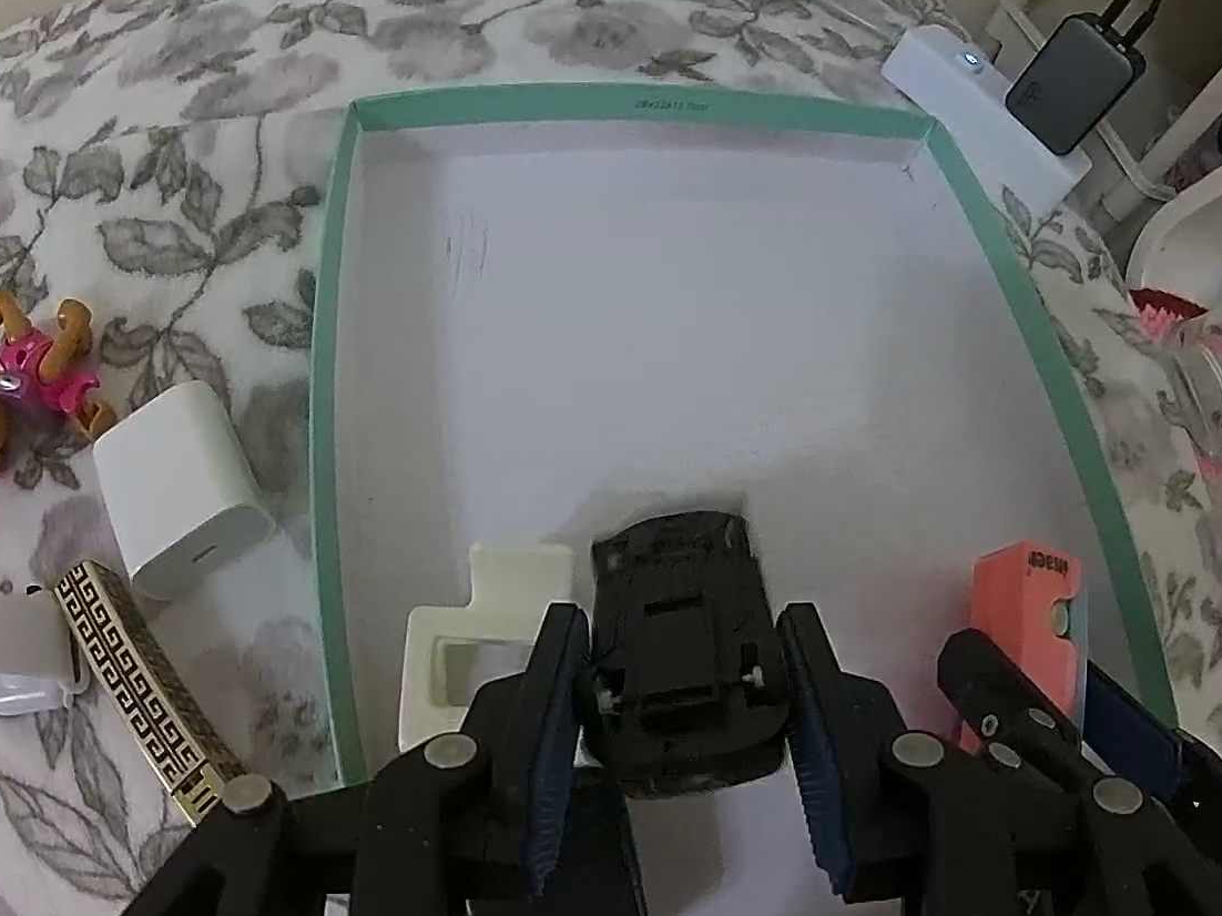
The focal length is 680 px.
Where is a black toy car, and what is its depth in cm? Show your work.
Pixel: (679, 641)
Edge pixels: (594, 662), (782, 645)
Span in the image = sqrt((782 - 594)**2 + (662 - 645)**2) = 189 px
Actual span ~ 3.1 cm
Distance = focal length * actual span / span in the image = 680 * 3.1 / 189 = 11.2 cm
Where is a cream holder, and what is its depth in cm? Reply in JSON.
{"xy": [485, 631], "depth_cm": 14.1}
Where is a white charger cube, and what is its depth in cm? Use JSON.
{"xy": [174, 486], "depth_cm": 13.6}
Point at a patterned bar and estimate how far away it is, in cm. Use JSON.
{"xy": [142, 674], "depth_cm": 12.2}
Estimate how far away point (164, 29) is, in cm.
22.6
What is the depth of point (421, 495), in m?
0.17
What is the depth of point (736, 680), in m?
0.10
